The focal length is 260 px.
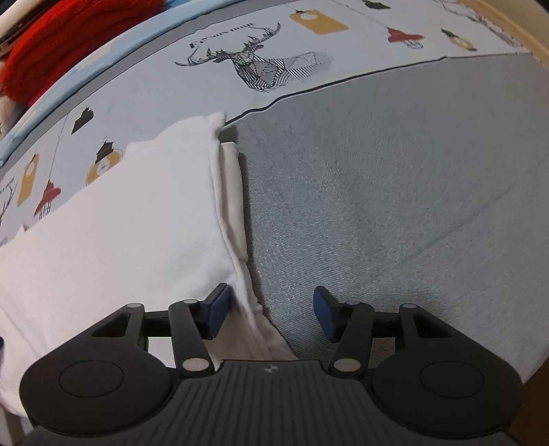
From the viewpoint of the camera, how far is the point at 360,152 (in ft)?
0.690

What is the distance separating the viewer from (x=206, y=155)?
0.632 feet

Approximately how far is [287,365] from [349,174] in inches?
6.98

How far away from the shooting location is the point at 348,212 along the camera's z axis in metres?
0.192

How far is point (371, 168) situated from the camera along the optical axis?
20.3 cm

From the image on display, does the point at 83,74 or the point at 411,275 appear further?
the point at 83,74

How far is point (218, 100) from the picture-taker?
0.889ft

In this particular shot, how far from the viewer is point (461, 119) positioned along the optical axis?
207mm

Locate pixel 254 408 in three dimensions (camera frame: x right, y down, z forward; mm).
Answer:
(-4, 37, 43)

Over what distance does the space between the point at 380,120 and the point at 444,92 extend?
117 mm

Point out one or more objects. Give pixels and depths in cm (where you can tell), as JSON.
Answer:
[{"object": "red garment", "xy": [69, 38]}, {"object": "grey panel", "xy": [395, 206], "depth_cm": 18.6}]

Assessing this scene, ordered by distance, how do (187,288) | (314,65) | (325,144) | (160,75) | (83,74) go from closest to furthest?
(187,288), (325,144), (314,65), (160,75), (83,74)

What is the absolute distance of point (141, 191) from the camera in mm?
202

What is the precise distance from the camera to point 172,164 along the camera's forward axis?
7.89 inches

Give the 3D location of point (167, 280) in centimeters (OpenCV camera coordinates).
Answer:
(-7.4, 3.6, 16.8)

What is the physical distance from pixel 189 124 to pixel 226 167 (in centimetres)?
6.6

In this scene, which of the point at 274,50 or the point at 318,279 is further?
the point at 274,50

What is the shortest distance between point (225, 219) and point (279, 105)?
15.2 cm
